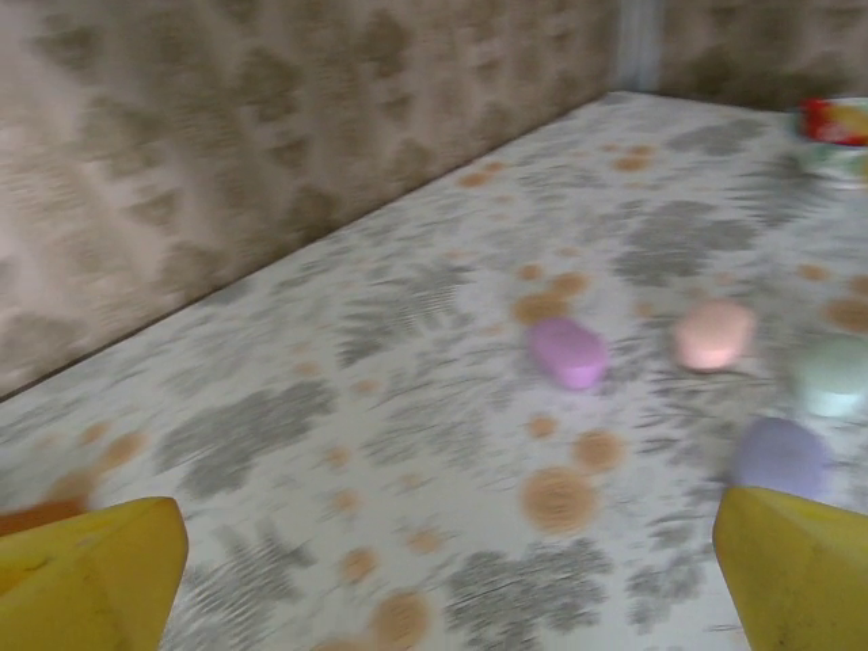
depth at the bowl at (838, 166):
18.5 inches
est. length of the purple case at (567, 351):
2.3 inches
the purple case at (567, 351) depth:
13.9 inches
